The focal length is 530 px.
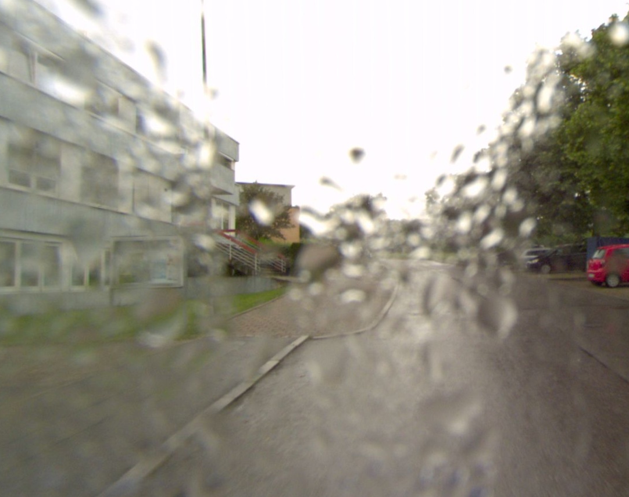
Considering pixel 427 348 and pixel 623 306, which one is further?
pixel 623 306

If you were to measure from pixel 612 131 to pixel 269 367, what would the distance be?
25.0ft

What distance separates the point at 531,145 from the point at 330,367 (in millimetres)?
17072

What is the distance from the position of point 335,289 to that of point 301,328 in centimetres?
1076

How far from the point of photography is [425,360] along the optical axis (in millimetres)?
8113

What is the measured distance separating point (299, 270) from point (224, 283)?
5053 millimetres

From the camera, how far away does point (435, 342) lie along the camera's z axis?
9.52m

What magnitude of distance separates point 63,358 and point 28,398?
10.6 feet

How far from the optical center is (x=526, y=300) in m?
15.6

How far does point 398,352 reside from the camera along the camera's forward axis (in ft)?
29.1

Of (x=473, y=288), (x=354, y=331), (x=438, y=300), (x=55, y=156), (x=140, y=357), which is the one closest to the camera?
(x=140, y=357)

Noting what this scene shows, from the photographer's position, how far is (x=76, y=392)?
7.29 m

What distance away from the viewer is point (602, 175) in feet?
39.1

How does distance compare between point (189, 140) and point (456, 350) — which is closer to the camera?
point (456, 350)

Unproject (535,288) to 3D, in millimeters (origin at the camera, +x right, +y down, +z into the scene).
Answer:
(8800, 1593, 19461)

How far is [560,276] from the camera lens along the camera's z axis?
23.7m

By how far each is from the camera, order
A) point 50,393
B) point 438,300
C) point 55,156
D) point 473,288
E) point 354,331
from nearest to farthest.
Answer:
point 50,393, point 354,331, point 438,300, point 55,156, point 473,288

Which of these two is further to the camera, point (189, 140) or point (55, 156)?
point (189, 140)

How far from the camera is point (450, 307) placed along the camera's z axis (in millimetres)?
15717

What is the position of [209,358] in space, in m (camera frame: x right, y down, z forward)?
(-1.49, 1.75, 9.04)

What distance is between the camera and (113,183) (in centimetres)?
2319

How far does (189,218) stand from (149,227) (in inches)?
254

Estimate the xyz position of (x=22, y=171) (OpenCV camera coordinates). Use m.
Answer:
(-8.33, -2.31, 18.84)
